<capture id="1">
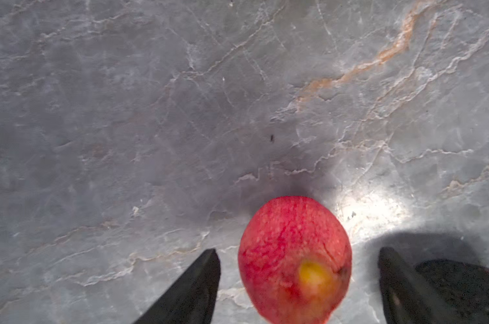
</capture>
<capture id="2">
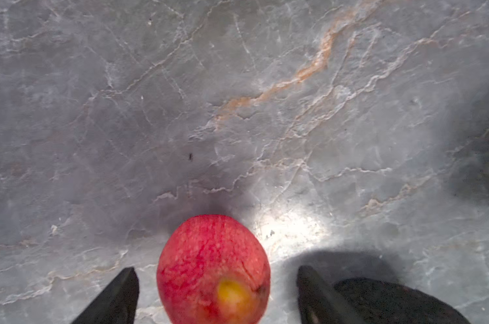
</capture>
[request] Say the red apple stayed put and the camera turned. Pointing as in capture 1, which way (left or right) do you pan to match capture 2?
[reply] right
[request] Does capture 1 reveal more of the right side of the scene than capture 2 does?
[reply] no
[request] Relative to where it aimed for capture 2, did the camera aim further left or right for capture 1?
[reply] left
